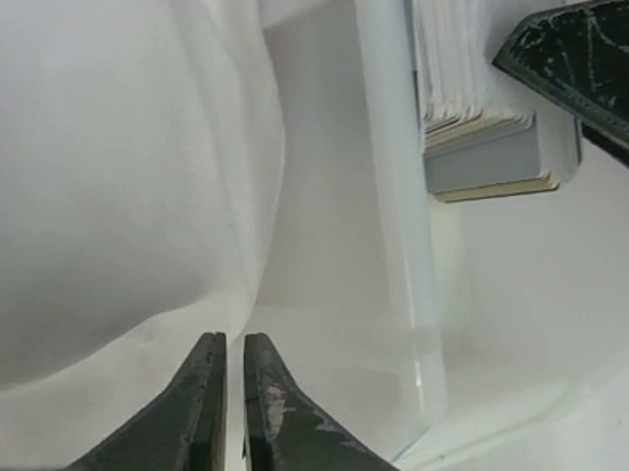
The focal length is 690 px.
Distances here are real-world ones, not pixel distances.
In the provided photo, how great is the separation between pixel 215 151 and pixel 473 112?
0.06 metres

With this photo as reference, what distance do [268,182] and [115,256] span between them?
0.05 metres

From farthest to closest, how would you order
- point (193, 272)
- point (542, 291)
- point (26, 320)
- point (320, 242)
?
point (542, 291) → point (320, 242) → point (193, 272) → point (26, 320)

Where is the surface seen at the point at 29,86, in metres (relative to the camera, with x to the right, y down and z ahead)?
(-0.047, -0.025, 0.111)

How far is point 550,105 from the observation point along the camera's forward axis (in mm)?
175

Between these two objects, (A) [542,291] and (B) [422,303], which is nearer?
(B) [422,303]

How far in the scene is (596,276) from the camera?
0.23 metres

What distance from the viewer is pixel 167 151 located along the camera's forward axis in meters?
0.14

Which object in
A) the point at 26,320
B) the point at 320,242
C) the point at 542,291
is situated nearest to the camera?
the point at 26,320

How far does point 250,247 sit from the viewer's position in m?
0.16

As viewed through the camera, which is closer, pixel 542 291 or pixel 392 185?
pixel 392 185

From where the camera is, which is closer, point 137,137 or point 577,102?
point 137,137

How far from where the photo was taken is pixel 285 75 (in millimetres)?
174

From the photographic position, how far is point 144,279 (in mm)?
140

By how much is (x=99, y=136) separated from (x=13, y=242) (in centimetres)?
2.5

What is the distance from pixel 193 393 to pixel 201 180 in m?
0.06

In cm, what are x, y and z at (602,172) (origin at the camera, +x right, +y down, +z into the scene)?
(9.3, -2.0, 23.4)

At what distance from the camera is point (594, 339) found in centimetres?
23.7

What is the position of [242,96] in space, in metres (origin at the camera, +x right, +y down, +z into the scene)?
(-0.017, -0.032, 0.160)

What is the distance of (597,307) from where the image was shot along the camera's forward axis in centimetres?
23.6

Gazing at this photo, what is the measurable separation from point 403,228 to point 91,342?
0.07 meters

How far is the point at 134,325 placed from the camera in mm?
144

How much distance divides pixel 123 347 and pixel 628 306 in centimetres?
16.6
